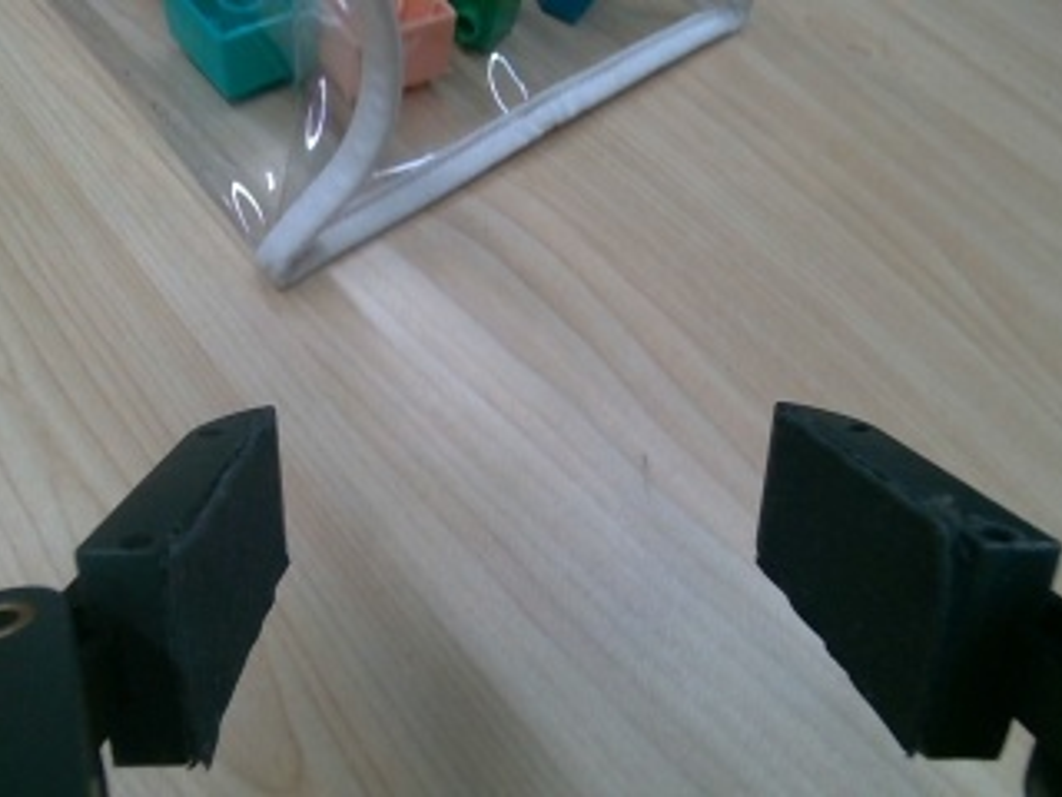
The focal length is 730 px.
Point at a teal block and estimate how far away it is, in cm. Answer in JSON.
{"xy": [240, 38], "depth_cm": 18.9}
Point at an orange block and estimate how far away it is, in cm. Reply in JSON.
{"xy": [423, 38], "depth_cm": 21.1}
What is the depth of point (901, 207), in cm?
23.3
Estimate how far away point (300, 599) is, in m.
0.148
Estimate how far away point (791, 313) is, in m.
0.205
